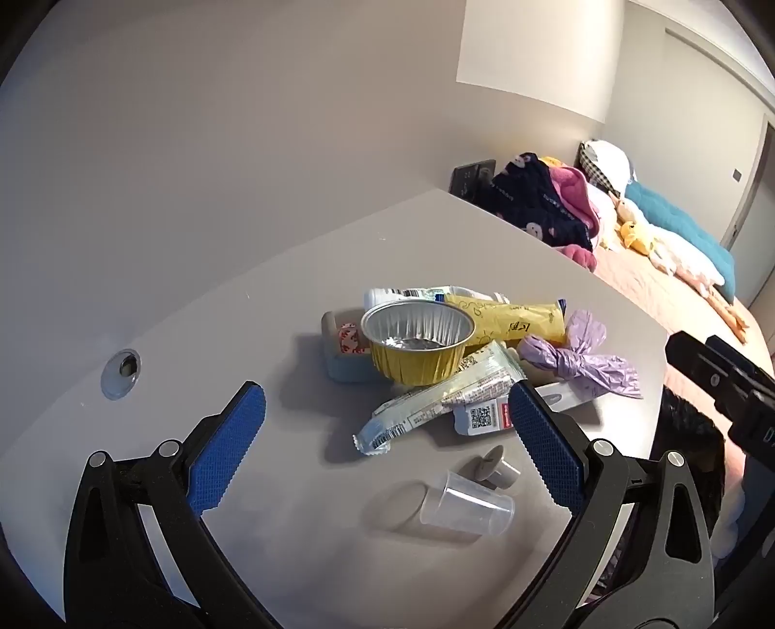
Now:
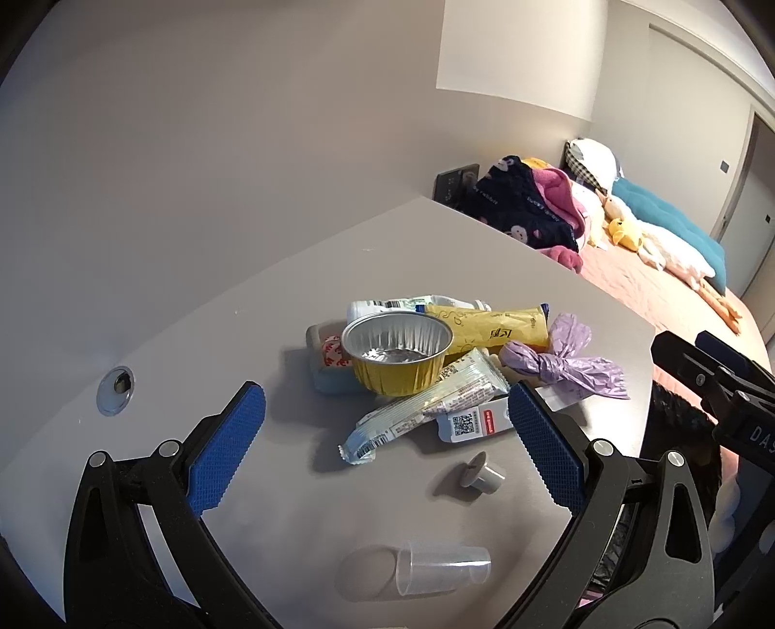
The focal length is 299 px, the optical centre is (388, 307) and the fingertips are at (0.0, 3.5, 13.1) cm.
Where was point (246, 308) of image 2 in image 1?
[258, 294]
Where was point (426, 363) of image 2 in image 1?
[447, 352]
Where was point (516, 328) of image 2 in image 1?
[534, 322]
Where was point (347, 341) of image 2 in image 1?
[366, 327]
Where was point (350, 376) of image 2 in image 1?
[368, 364]
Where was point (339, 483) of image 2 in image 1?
[351, 474]
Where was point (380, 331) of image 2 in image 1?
[398, 319]
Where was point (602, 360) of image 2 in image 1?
[617, 358]
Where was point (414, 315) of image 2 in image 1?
[434, 304]
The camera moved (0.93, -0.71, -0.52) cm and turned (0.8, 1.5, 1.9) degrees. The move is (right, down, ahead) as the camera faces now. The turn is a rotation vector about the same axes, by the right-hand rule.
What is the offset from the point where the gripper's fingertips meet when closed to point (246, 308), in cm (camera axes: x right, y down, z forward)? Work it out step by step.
In image 1: (258, 294)
Lens distortion: small
With the camera's turn undone = (258, 294) rotated by (-0.8, -1.5, -1.9) degrees = (248, 303)
Shift in y = 303 − 308 = -5 px, too small to triangulate
Depth ≈ 31.9 cm
Right of the camera ≈ -16.4 cm
Down from the camera ≈ 0.1 cm
From the fingertips = (right, down, depth) − fingertips = (-16.4, 0.1, 31.9) − (0.0, 3.5, 13.1) = (-16.4, -3.4, 18.8) cm
Is that point where the fingertips would close? no
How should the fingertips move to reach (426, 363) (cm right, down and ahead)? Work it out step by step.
In image 1: (447, 352)
Lens distortion: small
With the camera's turn undone = (447, 352) rotated by (-0.8, -1.5, -1.9) degrees = (441, 354)
Shift in x = 441 − 426 = 15 px
Pixels from centre = 441 − 388 = 53 px
Depth = (focal length × move right − pixels from centre × move ahead) / shift = (299 × 0.93 − 53 × (-0.52)) / 15 = (278.07 − (-27.56)) / 15 = 305.63 / 15 = 20.4 cm
Right of the camera = (x − centre x) × depth / focal length = (426 − 388) × 20.4 / 299 = 2.6 cm
Down from the camera = (y − centre y) × depth / focal length = (363 − 307) × 20.4 / 299 = 3.8 cm
From the fingertips = (right, down, depth) − fingertips = (2.6, 3.8, 20.4) − (0.0, 3.5, 13.1) = (2.6, 0.3, 7.3) cm
Is that point where the fingertips would close? no
